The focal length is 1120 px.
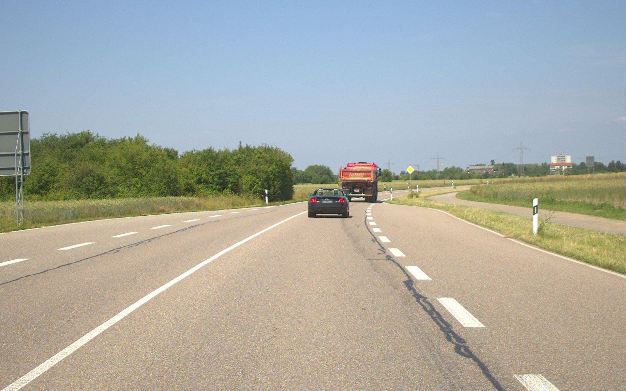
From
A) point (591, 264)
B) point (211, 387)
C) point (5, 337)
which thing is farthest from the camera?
point (591, 264)

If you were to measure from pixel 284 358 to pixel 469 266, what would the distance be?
11931mm

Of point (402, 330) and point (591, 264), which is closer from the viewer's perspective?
point (402, 330)

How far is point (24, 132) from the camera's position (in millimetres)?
40832

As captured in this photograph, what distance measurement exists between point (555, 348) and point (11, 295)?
7.68 m

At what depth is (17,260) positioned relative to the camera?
21.6 metres

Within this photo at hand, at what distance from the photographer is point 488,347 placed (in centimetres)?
1053

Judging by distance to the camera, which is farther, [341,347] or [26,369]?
[341,347]

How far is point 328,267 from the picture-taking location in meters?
20.3

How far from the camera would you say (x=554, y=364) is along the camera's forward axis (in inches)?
378

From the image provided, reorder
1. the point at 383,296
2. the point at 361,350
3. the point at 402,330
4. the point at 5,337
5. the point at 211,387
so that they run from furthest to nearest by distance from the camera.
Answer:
the point at 383,296 → the point at 402,330 → the point at 5,337 → the point at 361,350 → the point at 211,387

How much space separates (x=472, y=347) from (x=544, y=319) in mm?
2609

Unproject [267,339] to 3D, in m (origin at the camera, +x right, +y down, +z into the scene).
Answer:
(-0.42, 1.43, 10.87)

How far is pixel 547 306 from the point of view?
1423 centimetres

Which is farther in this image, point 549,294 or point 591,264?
point 591,264

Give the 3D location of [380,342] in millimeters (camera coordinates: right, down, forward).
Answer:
(675, 1453, 10815)

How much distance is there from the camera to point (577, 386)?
28.2 feet

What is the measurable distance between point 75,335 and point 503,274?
10041mm

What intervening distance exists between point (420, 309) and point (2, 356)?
5.74 m

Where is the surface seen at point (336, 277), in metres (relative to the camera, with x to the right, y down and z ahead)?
(0.41, 1.40, 18.26)

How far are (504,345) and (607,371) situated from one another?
4.93ft

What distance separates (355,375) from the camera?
8933 millimetres

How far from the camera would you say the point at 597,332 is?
38.6 ft
